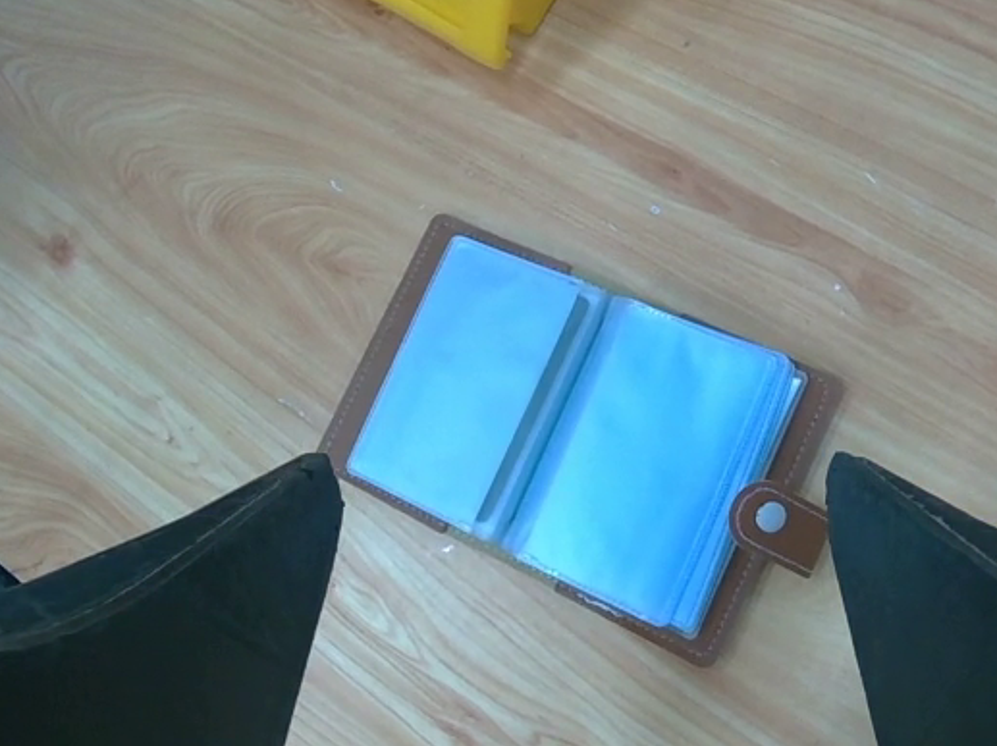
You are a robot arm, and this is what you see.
Horizontally, the brown card holder near x=780, y=527 falls on this side of the gripper in the photo: right
The way the yellow bin near x=467, y=2 must go, vertically in the frame, to land at the brown card holder near x=780, y=527 is down.
Which way the yellow bin near x=467, y=2 moves to reach the brown card holder near x=780, y=527, left or right in the image: right.
